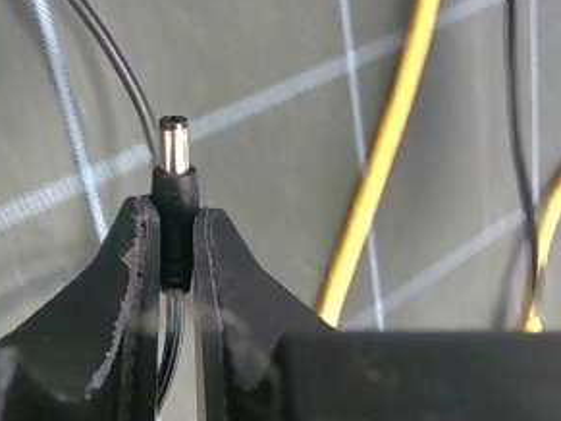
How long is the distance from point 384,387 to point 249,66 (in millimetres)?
210

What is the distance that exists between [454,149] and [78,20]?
0.177 meters

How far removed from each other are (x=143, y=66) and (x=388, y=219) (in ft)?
0.425

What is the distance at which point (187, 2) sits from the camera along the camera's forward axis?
215 mm

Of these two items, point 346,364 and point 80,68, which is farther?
point 80,68

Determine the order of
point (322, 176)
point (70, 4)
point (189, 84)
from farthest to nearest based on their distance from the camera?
point (322, 176)
point (189, 84)
point (70, 4)

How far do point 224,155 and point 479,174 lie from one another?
0.137 metres

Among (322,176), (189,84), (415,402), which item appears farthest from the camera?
(322,176)

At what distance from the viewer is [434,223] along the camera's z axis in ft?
1.065

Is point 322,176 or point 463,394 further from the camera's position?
point 322,176

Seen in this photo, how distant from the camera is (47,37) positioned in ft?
0.628

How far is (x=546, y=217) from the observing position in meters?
0.373

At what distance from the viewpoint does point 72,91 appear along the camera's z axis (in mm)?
201

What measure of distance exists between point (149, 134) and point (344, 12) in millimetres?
84

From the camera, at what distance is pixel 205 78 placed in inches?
8.97

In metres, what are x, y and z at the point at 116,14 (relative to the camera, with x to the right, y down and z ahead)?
(-0.045, -0.054, 0.202)

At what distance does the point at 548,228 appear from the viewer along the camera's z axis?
0.374 meters

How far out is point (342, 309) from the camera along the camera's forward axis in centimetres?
30.4

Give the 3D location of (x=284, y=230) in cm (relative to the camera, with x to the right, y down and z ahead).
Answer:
(0.1, 0.7, 27.0)

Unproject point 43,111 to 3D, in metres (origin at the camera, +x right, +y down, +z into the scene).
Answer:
(-0.064, -0.027, 0.197)

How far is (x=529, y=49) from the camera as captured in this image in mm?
331

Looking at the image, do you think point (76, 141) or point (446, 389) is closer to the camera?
point (446, 389)

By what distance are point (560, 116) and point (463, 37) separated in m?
0.087
